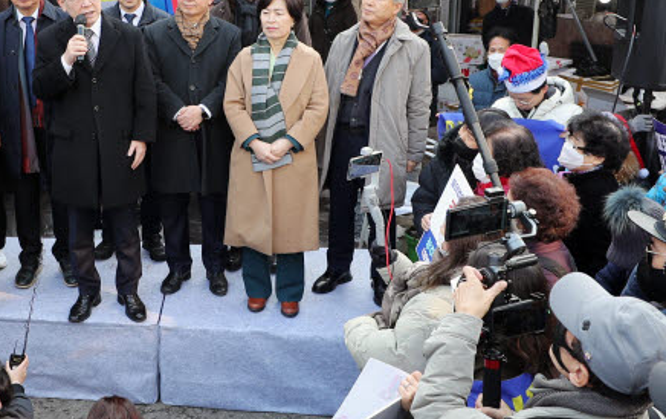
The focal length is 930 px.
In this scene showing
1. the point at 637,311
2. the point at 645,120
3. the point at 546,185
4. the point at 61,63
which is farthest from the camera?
the point at 645,120

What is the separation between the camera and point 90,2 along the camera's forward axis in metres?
4.63

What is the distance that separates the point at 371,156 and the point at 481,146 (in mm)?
724

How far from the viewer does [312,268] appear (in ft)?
18.3

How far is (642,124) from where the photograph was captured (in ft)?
17.7

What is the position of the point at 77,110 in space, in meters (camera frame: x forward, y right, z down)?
(4.64, -1.31, -0.50)

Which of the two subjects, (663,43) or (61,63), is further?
(61,63)

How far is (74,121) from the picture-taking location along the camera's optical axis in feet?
15.2

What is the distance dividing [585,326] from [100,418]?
1.74 metres

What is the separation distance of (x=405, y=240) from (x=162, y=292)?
1.41m

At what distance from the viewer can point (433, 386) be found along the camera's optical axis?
261 centimetres

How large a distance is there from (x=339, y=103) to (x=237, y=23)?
130 cm

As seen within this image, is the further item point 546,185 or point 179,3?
point 179,3

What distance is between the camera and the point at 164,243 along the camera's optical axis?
578cm

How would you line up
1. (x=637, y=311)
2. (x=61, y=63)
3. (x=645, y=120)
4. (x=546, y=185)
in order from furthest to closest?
1. (x=645, y=120)
2. (x=61, y=63)
3. (x=546, y=185)
4. (x=637, y=311)

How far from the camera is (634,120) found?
5.34 meters

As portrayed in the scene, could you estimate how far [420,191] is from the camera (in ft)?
15.5

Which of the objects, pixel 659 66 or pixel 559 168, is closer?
pixel 659 66

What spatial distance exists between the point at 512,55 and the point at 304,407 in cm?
227

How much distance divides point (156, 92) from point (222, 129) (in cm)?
45

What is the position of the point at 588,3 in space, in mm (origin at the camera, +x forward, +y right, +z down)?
(14831, 3895, -3166)

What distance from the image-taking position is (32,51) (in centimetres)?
515

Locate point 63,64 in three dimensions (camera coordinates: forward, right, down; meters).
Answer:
(4.47, -1.33, -0.71)
